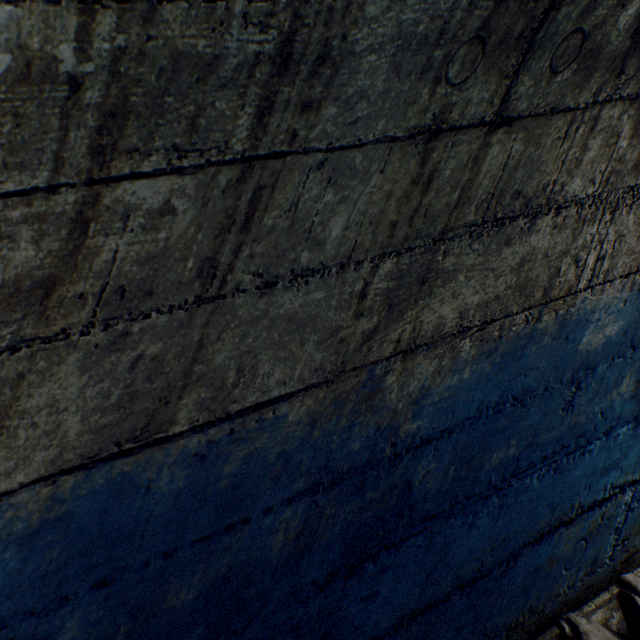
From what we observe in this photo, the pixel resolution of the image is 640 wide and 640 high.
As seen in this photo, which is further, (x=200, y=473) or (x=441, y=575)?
(x=441, y=575)

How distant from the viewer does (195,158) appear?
2.18ft

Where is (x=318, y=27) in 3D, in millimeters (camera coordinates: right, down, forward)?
(-3, -598, 654)

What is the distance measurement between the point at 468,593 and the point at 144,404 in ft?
3.76

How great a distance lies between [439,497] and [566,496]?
529 millimetres

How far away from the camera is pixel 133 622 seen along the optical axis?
74 cm

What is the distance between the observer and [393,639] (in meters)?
0.95

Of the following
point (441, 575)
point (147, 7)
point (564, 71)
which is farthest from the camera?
point (441, 575)

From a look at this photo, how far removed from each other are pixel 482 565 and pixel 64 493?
1.20 metres

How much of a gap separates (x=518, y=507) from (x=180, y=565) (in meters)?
1.02

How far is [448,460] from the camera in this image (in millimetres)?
950

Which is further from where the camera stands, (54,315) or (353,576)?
(353,576)

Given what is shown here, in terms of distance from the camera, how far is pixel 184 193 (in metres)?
0.67

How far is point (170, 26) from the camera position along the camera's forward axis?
22.7 inches

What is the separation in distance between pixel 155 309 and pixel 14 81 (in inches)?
17.3

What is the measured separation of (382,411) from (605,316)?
0.86 meters

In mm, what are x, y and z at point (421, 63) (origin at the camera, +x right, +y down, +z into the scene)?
(239, -604, 754)

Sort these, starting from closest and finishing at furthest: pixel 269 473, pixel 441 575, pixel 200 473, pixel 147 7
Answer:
1. pixel 147 7
2. pixel 200 473
3. pixel 269 473
4. pixel 441 575

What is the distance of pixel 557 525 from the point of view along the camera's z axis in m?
1.11

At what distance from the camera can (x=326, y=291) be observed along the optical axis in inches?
31.2

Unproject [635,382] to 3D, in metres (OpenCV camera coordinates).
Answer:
(1.14, 0.23, 1.16)

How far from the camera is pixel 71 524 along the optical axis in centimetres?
68

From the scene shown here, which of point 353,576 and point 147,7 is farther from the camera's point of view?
point 353,576
